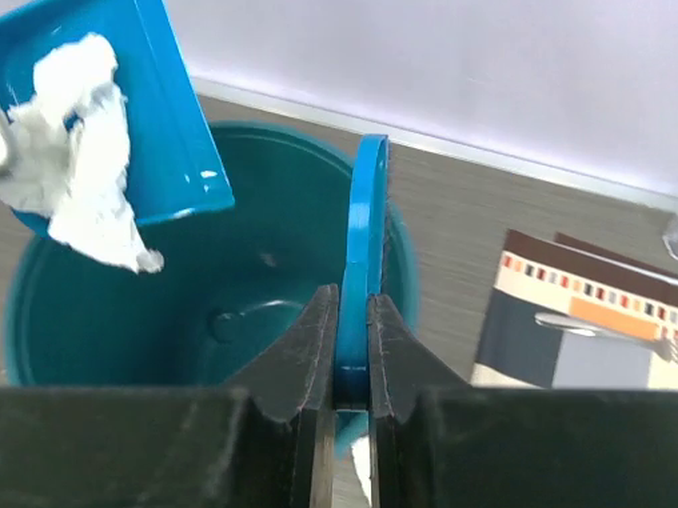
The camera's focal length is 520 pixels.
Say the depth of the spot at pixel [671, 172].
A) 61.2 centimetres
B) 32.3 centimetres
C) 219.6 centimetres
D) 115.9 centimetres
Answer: A)
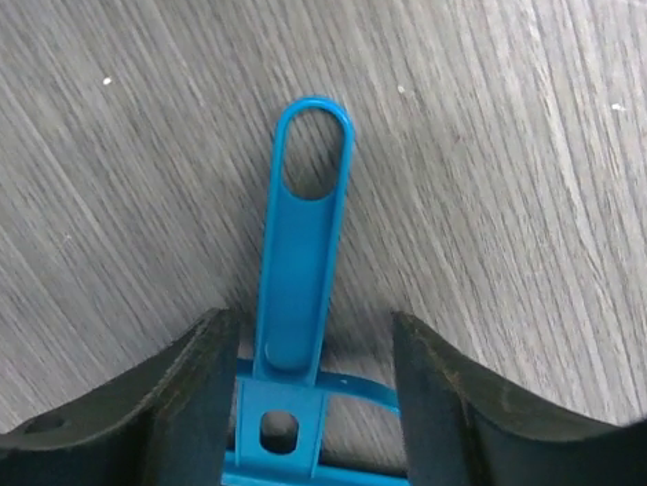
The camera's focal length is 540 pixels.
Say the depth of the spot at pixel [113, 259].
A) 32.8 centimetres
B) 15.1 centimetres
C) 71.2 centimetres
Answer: B)
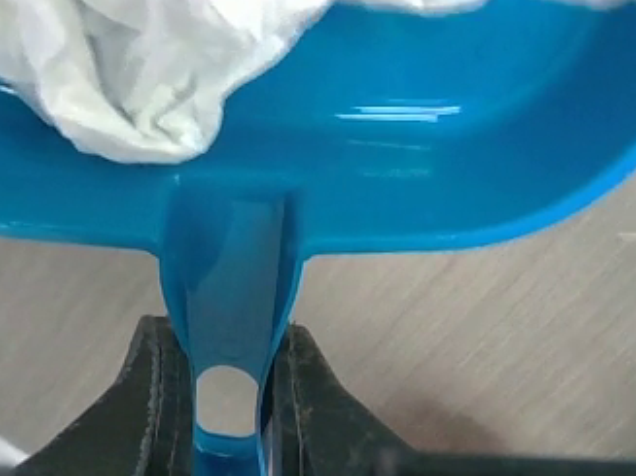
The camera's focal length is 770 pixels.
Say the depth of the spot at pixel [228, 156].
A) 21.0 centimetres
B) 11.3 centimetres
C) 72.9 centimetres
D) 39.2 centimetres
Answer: B)
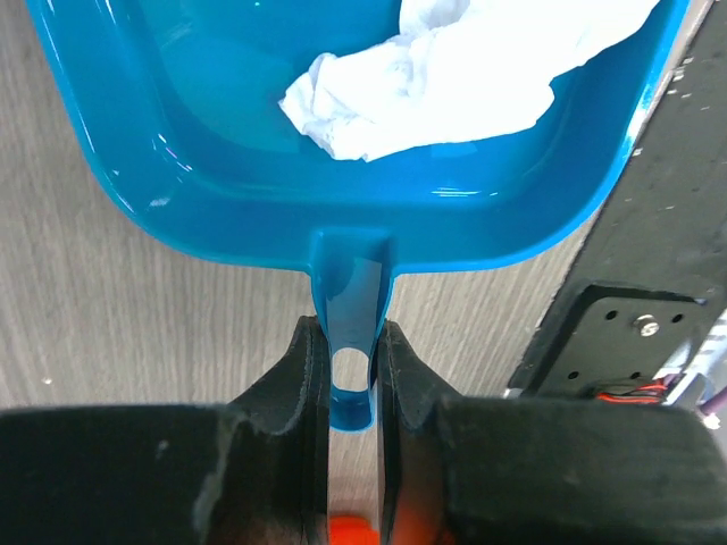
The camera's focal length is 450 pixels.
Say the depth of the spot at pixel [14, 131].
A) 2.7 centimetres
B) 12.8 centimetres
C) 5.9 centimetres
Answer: B)
